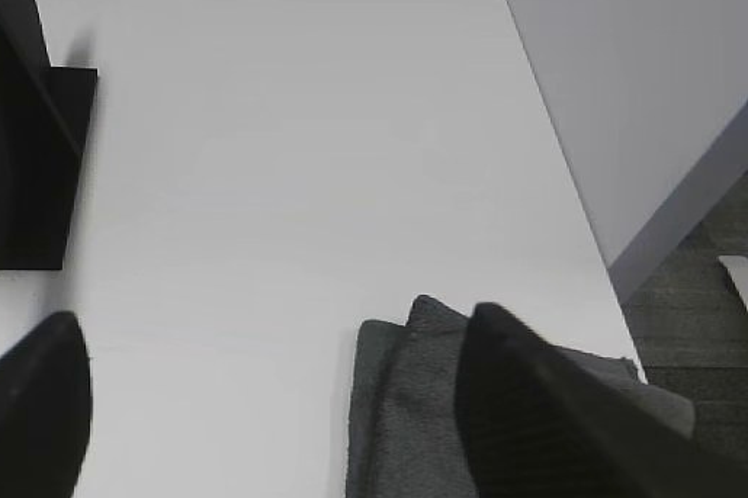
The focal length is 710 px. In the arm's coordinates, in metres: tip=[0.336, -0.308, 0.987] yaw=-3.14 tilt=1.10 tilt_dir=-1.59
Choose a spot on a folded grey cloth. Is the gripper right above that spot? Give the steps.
Folded grey cloth: at (414, 479)
Spot straight below the gripper: below the image
Error right in the image ≈ 0.070 m
Error up in the image ≈ 0.049 m
Image right, in the arm's axes = (cos(yaw), sin(yaw)) = (cos(-3.14), sin(-3.14)) = (-1.000, -0.002)
Image up, in the arm's axes = (-sin(yaw), cos(yaw)) = (0.002, -1.000)
Move = error right × image right + error up × image up = 0.070 × (-1.000, -0.002) + 0.049 × (0.002, -1.000) = (-0.070, -0.049) m
New position = tip + move = (0.336, -0.308) + (-0.070, -0.049) = (0.266, -0.357) m
Distance to move = √((-0.070)² + (-0.049)²) = 0.085 m
Lined up (within 0.02 m)? 0.085 ≥ 0.02, so no
